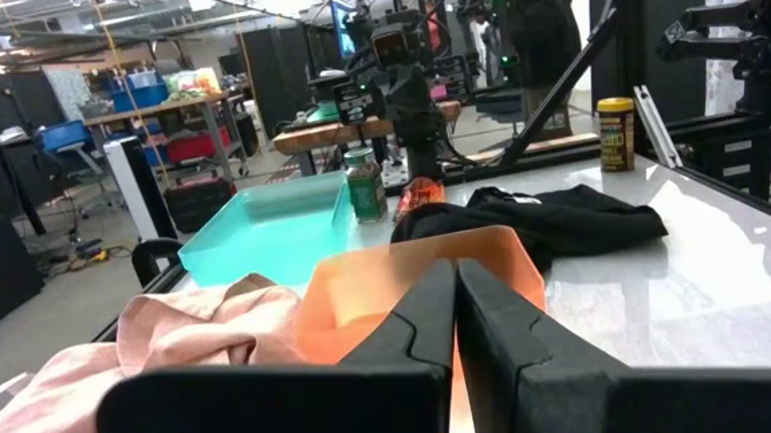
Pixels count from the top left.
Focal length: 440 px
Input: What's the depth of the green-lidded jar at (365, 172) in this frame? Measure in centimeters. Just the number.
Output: 66.6
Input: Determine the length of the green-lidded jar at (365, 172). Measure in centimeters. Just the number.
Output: 11.7
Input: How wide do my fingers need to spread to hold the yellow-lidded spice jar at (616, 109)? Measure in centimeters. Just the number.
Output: 4.8
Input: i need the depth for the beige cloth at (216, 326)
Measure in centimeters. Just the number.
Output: 36.7
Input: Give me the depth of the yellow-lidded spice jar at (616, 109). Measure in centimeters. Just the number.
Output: 64.5
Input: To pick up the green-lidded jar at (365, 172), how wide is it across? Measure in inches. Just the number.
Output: 2.0
